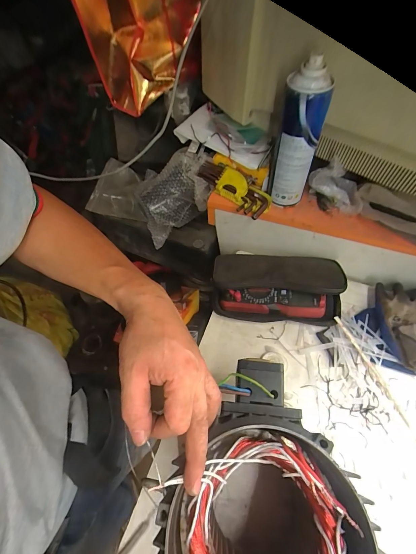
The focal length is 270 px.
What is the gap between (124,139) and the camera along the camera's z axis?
2.239 feet

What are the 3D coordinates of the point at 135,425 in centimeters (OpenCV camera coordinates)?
(-6.0, 12.3, 22.1)

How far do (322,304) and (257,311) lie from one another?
112mm

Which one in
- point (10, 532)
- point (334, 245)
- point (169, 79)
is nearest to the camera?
point (10, 532)

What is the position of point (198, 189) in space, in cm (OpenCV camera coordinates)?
(-1.9, -17.4, 53.1)

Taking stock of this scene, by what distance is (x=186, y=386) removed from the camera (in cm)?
22.4

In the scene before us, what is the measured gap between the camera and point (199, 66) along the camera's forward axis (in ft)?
2.032

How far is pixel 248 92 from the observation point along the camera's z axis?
2.379 feet

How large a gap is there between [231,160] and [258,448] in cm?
46.3

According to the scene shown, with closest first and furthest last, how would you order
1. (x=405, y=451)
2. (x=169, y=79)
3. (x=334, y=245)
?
(x=405, y=451), (x=334, y=245), (x=169, y=79)

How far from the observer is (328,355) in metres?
0.465

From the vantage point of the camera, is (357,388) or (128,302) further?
(357,388)

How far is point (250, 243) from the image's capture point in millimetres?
589

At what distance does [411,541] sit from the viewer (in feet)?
1.156

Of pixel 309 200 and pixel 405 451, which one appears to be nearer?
pixel 405 451

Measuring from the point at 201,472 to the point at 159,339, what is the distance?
11.4cm

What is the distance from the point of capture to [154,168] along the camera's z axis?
655 millimetres

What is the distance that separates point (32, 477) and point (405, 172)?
58.6cm

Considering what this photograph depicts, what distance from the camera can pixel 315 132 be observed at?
0.412 metres

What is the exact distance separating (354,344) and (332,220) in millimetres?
224

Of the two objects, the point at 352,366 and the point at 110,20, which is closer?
the point at 352,366

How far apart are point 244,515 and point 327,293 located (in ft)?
1.156

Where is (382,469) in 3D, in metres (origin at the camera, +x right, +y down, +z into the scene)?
(0.254, 0.279, 0.389)
